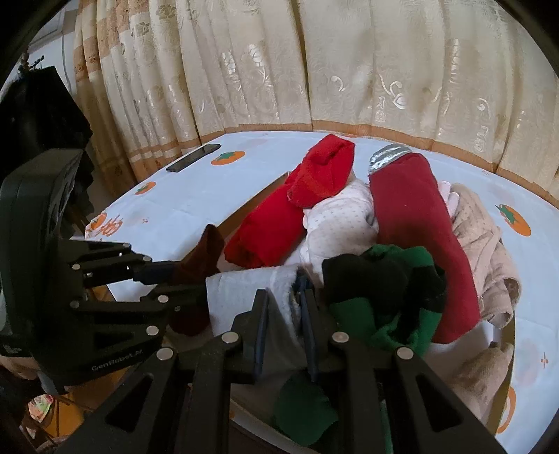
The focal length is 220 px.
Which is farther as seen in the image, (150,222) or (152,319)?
(150,222)

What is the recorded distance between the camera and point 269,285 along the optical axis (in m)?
0.119

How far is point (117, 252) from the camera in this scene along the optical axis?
5.48 inches

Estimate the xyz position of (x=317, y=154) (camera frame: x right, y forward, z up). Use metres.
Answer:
(0.029, 0.167, 0.072)

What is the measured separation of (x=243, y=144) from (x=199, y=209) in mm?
301

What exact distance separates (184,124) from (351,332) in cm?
84.1

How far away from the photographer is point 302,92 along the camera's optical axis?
45.6cm

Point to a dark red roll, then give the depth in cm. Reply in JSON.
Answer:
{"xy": [416, 224], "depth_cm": 11.9}

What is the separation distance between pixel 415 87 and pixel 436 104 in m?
0.060

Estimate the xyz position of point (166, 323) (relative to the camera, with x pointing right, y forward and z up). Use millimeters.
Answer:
(-71, 111, -51)

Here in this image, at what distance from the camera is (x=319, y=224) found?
0.552 feet

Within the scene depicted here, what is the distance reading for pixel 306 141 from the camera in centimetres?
48.0

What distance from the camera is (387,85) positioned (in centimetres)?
33.9

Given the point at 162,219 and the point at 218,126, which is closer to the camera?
the point at 162,219

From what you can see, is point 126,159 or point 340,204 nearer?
point 340,204

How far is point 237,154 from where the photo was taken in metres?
0.483

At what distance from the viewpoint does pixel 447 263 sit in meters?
0.100

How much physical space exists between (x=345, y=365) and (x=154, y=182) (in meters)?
0.563
